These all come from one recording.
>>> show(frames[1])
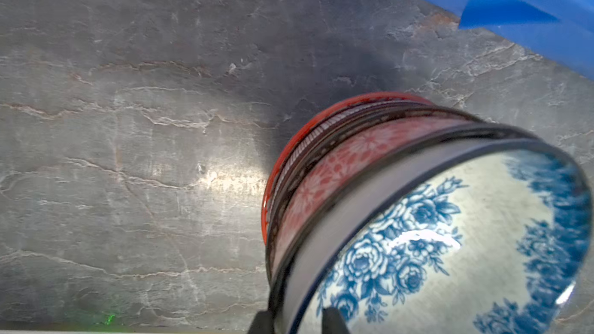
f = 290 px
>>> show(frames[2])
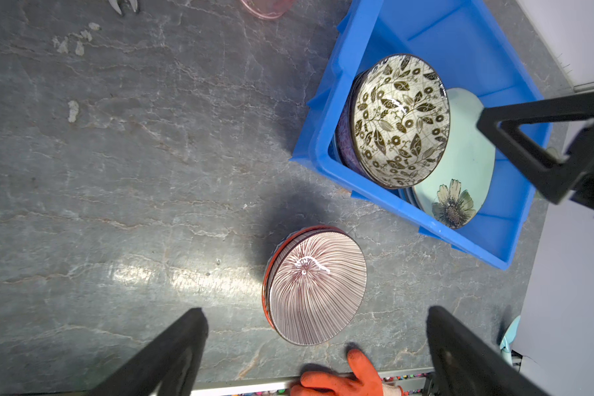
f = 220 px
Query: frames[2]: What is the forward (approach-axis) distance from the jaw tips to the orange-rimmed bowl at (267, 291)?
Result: 3.6 inches
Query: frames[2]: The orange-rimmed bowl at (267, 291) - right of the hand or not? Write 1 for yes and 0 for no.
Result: 0
